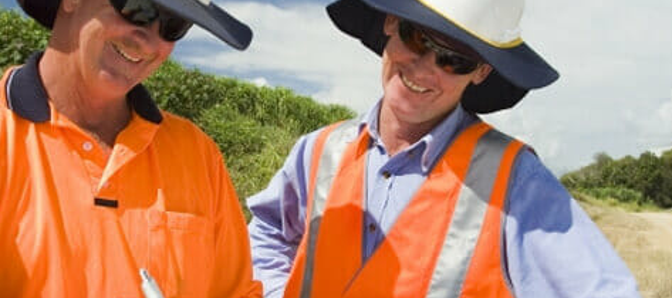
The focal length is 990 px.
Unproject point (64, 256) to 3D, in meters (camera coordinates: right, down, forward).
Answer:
(-0.55, 0.22, 1.99)

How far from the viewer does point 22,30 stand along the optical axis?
35.8 ft

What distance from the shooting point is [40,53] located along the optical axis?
235 centimetres

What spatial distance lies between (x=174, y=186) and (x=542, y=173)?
119cm

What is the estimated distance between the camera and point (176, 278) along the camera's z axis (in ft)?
7.12

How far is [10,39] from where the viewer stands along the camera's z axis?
424 inches

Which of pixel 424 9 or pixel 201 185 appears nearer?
pixel 201 185

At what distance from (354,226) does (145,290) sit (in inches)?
53.1

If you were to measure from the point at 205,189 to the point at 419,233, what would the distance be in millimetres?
822

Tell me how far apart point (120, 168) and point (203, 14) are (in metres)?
0.41

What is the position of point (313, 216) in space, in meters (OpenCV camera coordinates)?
(-0.07, 0.22, 3.17)

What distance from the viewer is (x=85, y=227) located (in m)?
2.05

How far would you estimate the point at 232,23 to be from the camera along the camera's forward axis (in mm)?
2471

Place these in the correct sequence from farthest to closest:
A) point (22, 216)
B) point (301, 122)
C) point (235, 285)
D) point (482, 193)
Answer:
point (301, 122) → point (482, 193) → point (235, 285) → point (22, 216)

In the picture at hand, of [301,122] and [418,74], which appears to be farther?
[301,122]

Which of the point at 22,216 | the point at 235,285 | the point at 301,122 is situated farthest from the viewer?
the point at 301,122

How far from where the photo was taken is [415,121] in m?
3.13

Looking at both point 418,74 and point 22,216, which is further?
point 418,74

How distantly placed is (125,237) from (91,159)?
0.20 m

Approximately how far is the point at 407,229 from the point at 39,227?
1.27m

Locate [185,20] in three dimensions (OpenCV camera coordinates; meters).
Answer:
(-0.34, -0.29, 2.25)

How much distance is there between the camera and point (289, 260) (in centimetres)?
339

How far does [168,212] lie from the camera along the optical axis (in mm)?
2207
